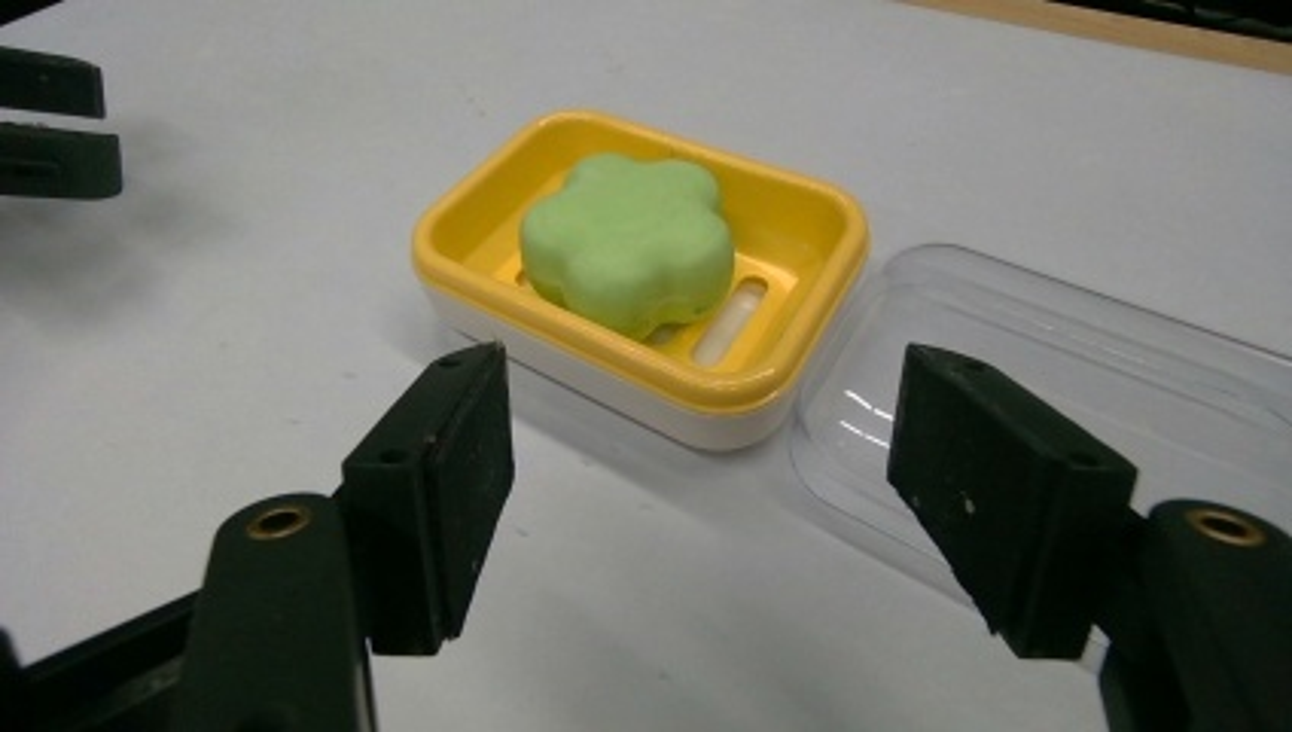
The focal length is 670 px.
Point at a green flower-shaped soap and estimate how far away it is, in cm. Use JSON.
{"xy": [626, 236], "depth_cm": 18.8}
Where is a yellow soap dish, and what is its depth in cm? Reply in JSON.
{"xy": [702, 379], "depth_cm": 16.9}
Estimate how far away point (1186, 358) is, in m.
0.205
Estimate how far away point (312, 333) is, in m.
0.236
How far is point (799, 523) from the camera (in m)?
0.182
